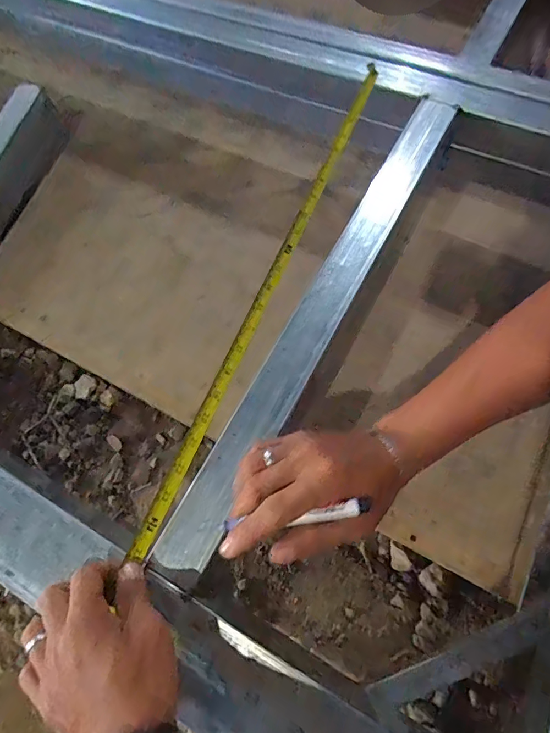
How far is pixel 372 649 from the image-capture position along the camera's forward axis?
1.673 feet

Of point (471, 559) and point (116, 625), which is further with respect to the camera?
point (471, 559)

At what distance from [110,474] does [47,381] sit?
0.184 m

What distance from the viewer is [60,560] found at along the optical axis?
371mm

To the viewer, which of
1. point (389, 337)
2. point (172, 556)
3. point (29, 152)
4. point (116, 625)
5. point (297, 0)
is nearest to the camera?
point (116, 625)

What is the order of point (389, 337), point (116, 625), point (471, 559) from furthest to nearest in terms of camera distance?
1. point (389, 337)
2. point (471, 559)
3. point (116, 625)

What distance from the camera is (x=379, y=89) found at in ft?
1.878

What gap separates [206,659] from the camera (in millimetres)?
335

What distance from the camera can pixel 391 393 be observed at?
581 mm

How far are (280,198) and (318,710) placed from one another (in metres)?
0.670

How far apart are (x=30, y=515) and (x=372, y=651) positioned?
417 mm

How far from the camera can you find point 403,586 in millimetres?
536

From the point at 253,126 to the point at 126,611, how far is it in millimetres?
773

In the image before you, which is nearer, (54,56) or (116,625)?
(116,625)

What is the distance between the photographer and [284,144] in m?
0.777

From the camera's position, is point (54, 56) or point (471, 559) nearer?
point (471, 559)

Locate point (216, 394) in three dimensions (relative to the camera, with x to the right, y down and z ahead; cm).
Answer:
(-5.6, 2.7, 40.0)

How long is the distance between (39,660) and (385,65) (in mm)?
738

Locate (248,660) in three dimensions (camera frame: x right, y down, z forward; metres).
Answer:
(-0.021, 0.230, 0.331)

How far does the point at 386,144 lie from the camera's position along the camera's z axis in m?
0.631

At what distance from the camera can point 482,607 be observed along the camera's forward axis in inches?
20.47

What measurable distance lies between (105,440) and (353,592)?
39.8 centimetres

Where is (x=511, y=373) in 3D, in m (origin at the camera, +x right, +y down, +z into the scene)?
(0.186, 0.005, 0.332)
